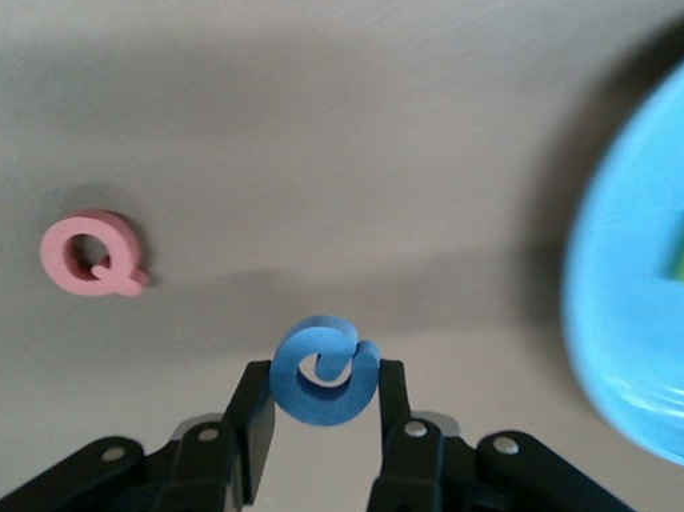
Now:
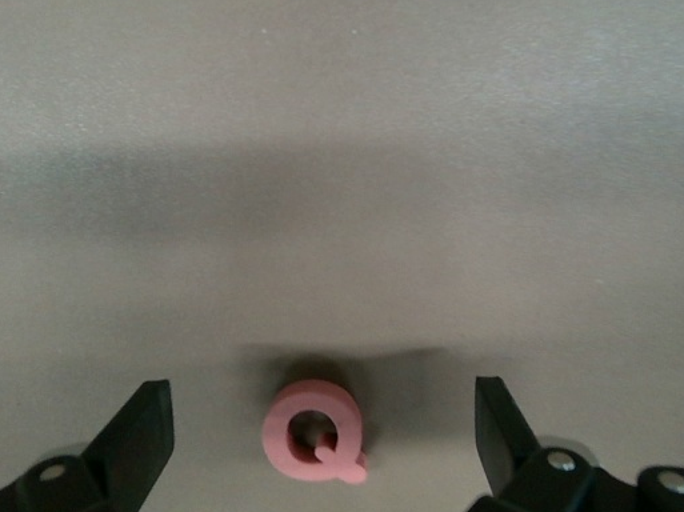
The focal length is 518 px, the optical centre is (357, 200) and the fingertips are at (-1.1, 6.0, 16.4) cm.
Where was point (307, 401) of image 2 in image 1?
[84, 227]
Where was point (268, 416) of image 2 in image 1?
[47, 233]
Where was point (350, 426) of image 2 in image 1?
[119, 246]
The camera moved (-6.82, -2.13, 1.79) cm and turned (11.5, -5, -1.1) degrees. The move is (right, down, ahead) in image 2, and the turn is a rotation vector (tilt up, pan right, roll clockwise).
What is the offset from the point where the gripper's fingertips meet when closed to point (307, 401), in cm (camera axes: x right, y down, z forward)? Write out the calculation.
Match in image 1: (84, 227)
Lens distortion: small
Corrected for the turn = (84, 227) rotated by (-11.5, 5, 1.1) degrees = (131, 326)
Shift in x = 131 - 307 = -176 px
Pixels from centre = 131 - 357 = -226 px
Depth = (focal length × move right - pixels from centre × move ahead) / shift = (518 × (-6.82) - (-226) × 1.79) / (-176) = (-3532.76 - (-404.54)) / (-176) = -3128.22 / (-176) = 17.8 cm
Right of the camera = (x - centre x) × depth / focal length = (307 - 357) × 17.8 / 518 = -1.7 cm
Down from the camera = (y - centre y) × depth / focal length = (401 - 200) × 17.8 / 518 = 6.9 cm
Offset = (right, down, depth) - fingertips = (-1.7, 6.9, 17.8) - (-1.1, 6.0, 16.4) = (-0.6, 0.9, 1.4) cm
Would the fingertips close on that exact spot? maybe
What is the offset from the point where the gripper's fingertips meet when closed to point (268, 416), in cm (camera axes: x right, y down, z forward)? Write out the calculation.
Match in image 1: (47, 233)
Lens distortion: small
Corrected for the turn = (47, 233) rotated by (-11.5, 5, 1.1) degrees = (95, 331)
Shift in x = 95 - 268 = -173 px
Pixels from centre = 95 - 357 = -262 px
Depth = (focal length × move right - pixels from centre × move ahead) / shift = (518 × (-6.82) - (-262) × 1.79) / (-173) = (-3532.76 - (-468.98)) / (-173) = -3063.78 / (-173) = 17.7 cm
Right of the camera = (x - centre x) × depth / focal length = (268 - 357) × 17.7 / 518 = -3.0 cm
Down from the camera = (y - centre y) × depth / focal length = (416 - 200) × 17.7 / 518 = 7.4 cm
Offset = (right, down, depth) - fingertips = (-3.0, 7.4, 17.7) - (-1.1, 6.0, 16.4) = (-1.9, 1.4, 1.3) cm
Would the fingertips close on that exact spot? maybe
